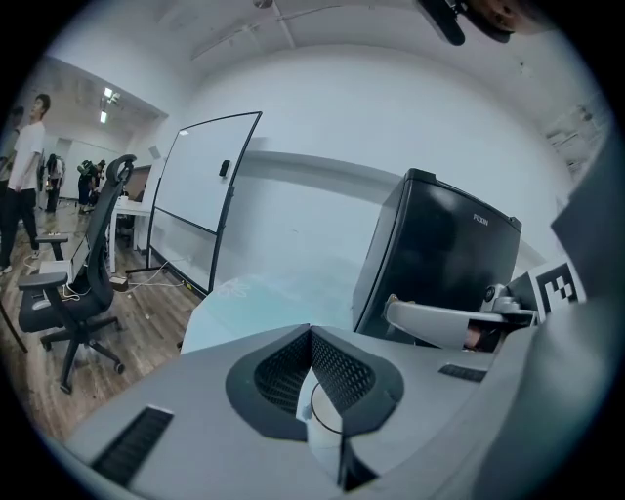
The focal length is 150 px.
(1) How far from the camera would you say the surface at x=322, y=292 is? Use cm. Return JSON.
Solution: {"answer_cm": 66.6}
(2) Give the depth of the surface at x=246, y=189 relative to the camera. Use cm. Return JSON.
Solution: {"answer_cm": 109.3}
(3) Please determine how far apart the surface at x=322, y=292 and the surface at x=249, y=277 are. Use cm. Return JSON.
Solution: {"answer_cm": 33.0}
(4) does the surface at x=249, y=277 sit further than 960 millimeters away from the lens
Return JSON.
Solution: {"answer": false}
